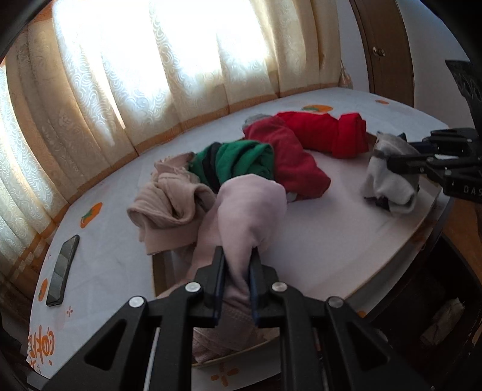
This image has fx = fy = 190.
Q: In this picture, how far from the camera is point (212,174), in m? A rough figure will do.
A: 0.20 m.
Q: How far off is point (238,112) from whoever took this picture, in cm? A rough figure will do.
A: 51 cm.
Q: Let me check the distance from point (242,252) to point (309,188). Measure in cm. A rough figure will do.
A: 10 cm.
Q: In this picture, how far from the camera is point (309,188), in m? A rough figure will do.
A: 0.17 m.
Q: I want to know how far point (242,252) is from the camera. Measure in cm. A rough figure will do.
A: 11 cm.
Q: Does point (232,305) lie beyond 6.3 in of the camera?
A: No.
